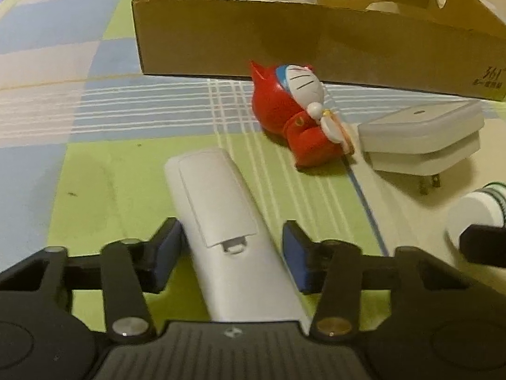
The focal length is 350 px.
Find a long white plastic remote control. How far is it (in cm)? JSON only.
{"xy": [223, 233], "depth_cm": 14.1}
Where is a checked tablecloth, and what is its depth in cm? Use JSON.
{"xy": [9, 125], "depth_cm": 22.2}
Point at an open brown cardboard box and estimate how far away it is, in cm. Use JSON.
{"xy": [335, 51], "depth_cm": 24.2}
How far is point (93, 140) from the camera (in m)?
0.214
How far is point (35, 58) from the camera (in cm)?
29.1
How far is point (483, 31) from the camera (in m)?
0.276
